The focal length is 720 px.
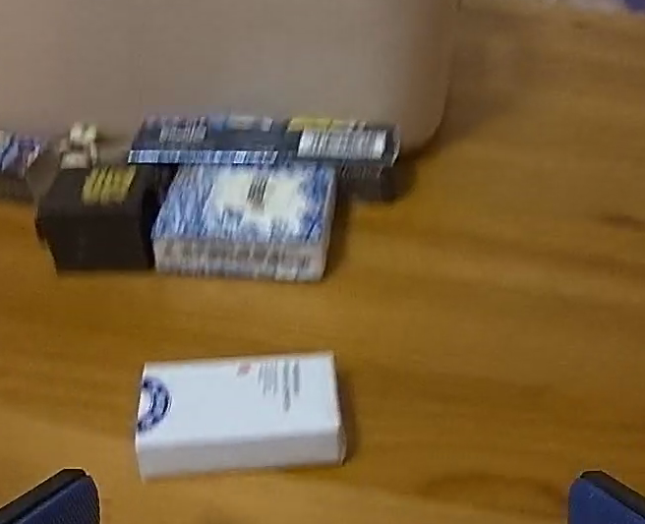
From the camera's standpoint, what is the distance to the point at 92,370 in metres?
0.24

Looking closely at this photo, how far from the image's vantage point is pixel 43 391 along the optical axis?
0.24m

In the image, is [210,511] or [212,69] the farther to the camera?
[212,69]

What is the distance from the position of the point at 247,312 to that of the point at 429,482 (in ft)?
0.30

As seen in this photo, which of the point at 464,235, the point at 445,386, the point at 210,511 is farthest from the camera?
the point at 464,235

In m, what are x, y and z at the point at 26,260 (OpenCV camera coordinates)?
(-0.124, -0.002, 0.291)

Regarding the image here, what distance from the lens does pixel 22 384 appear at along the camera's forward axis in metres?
0.24

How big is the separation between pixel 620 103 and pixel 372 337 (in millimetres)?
229

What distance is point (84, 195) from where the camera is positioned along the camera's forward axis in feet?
0.89

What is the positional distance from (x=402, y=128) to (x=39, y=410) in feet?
0.61

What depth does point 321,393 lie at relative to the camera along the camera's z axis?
213 millimetres

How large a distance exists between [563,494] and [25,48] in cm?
28.1

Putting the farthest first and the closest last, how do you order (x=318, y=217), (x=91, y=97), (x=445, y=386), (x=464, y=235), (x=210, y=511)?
1. (x=91, y=97)
2. (x=464, y=235)
3. (x=318, y=217)
4. (x=445, y=386)
5. (x=210, y=511)

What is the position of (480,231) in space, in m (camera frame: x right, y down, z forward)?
(0.064, -0.013, 0.294)

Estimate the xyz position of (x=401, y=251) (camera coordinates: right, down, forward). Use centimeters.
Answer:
(3.1, -0.4, 28.6)

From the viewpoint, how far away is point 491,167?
33.2 cm

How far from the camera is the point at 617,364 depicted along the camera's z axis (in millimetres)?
237

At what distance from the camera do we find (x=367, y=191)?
304mm

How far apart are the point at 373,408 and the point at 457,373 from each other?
0.104 feet

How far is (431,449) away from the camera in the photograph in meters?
0.21

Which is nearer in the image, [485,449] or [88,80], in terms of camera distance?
[485,449]

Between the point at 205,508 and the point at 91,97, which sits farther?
the point at 91,97
